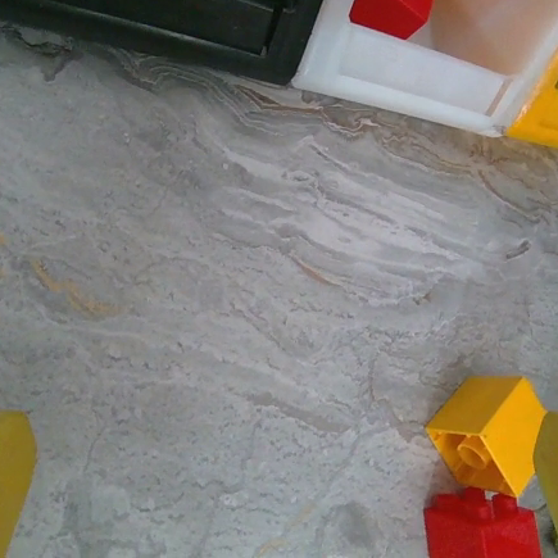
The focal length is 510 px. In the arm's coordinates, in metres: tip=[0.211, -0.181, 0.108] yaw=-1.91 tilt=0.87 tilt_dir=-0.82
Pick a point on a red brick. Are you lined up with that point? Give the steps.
Red brick: pixel (481, 530)
Where the gripper would land if lowered vertically: (152, 423)
Offset right in the image ≈ 0.123 m
Offset up in the image ≈ -0.040 m
Image right, in the arm's axes = (cos(yaw), sin(yaw)) = (cos(-1.91), sin(-1.91)) = (-0.333, -0.943)
Image up, in the arm's axes = (-sin(yaw), cos(yaw)) = (0.943, -0.333)
Move = offset right × image right + offset up × image up = 0.123 × (-0.333, -0.943) + (-0.040) × (0.943, -0.333) = (-0.079, -0.103) m
Goal = tip + move = (0.211, -0.181) + (-0.079, -0.103) = (0.132, -0.284) m
Distance to move = √((-0.079)² + (-0.103)²) = 0.130 m
Lined up (within 0.02 m)? 0.130 ≥ 0.02, so no
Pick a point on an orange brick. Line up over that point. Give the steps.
Orange brick: pixel (489, 432)
Where the gripper would land if lowered vertically: (152, 423)
Offset right in the image ≈ 0.129 m
Offset up in the image ≈ -0.004 m
Image right, in the arm's axes = (cos(yaw), sin(yaw)) = (cos(-1.91), sin(-1.91)) = (-0.333, -0.943)
Image up, in the arm's axes = (-sin(yaw), cos(yaw)) = (0.943, -0.333)
Move = offset right × image right + offset up × image up = 0.129 × (-0.333, -0.943) + (-0.004) × (0.943, -0.333) = (-0.047, -0.120) m
Goal = tip + move = (0.211, -0.181) + (-0.047, -0.120) = (0.164, -0.301) m
Distance to move = √((-0.047)² + (-0.120)²) = 0.129 m
Already lined up (within 0.02 m)? 0.129 ≥ 0.02, so no
